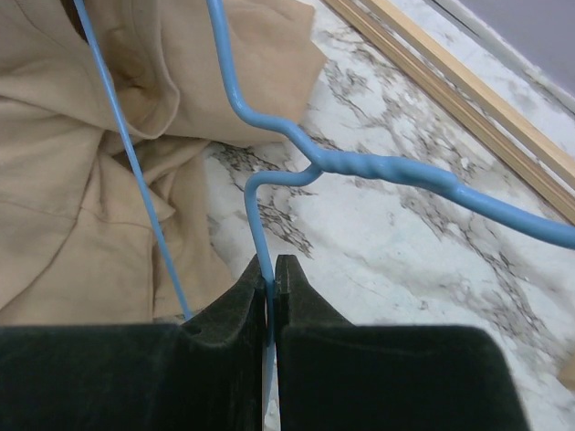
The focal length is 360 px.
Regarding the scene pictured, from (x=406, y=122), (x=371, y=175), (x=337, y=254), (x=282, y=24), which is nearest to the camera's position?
(x=371, y=175)

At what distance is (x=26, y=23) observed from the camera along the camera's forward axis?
18.5 cm

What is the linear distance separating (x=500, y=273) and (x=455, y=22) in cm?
30.3

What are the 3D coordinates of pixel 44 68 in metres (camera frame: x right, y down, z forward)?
(-0.142, -0.086, 0.209)

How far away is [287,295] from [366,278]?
0.709ft

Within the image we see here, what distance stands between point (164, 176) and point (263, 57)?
0.485 feet

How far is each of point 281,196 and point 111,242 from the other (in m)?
0.140

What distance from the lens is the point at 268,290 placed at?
105 millimetres

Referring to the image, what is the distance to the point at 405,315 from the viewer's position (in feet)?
0.964

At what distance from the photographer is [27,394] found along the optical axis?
0.031 m

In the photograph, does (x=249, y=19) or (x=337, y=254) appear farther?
(x=249, y=19)

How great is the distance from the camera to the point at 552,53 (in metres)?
0.403

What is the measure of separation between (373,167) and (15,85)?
0.227 metres

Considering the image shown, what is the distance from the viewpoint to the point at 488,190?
0.344 m

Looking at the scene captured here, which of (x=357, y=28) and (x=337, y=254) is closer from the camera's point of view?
(x=337, y=254)

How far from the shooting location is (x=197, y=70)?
252 millimetres

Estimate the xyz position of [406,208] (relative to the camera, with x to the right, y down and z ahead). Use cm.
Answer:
(10.9, -0.6, 32.8)

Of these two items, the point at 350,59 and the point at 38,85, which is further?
the point at 350,59

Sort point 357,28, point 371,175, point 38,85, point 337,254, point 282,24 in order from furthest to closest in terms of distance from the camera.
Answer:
point 357,28 → point 282,24 → point 337,254 → point 38,85 → point 371,175

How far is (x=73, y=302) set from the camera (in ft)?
0.850

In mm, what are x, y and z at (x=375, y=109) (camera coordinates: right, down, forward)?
(89, -108, 363)

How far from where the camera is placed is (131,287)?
0.262 m

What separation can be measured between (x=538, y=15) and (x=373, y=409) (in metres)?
0.511
